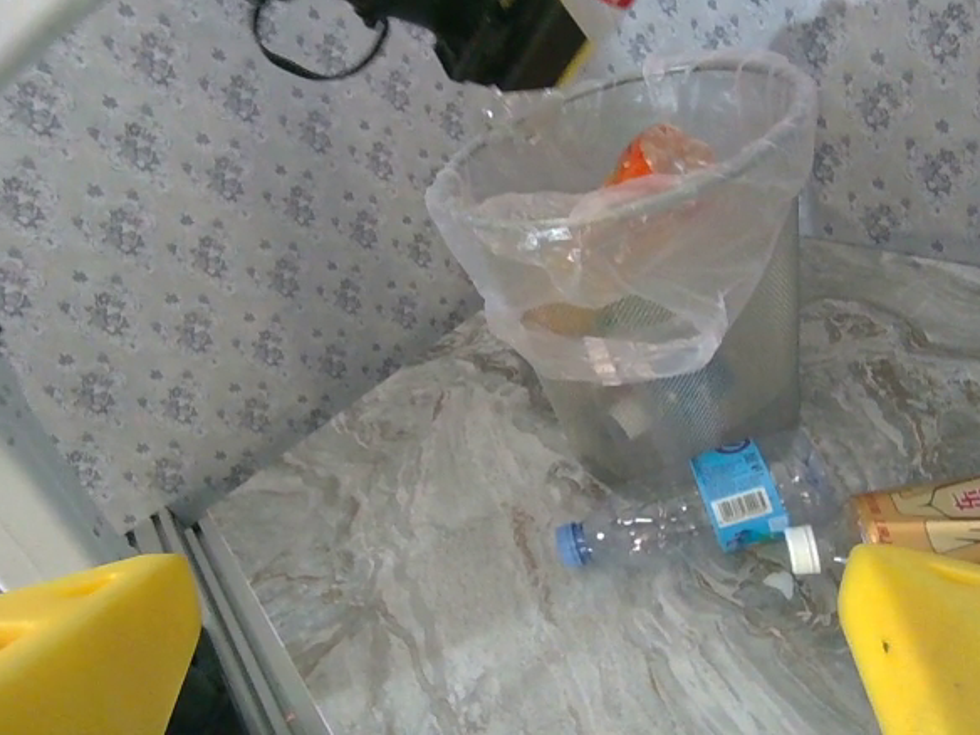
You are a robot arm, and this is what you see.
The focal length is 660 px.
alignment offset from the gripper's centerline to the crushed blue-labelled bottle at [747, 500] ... 15.9 cm to the right, 21.9 cm down
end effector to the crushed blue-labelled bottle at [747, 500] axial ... 28.1 cm
